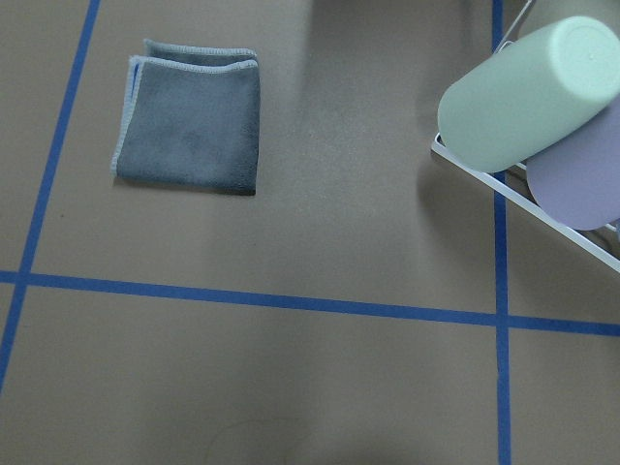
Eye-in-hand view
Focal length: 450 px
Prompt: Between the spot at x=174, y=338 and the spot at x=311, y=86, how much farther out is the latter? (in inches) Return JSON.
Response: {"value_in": 2.2}

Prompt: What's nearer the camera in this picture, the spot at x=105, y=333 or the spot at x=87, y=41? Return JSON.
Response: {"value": "spot at x=105, y=333"}

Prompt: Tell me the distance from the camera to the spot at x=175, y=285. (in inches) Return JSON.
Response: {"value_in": 14.8}

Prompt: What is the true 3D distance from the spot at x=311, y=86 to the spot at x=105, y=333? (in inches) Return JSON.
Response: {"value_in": 11.1}

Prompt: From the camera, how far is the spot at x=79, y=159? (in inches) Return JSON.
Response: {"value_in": 15.8}

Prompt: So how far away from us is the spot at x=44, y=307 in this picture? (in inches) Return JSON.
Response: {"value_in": 14.5}

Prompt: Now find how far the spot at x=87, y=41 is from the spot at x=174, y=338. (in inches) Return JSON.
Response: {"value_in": 11.7}

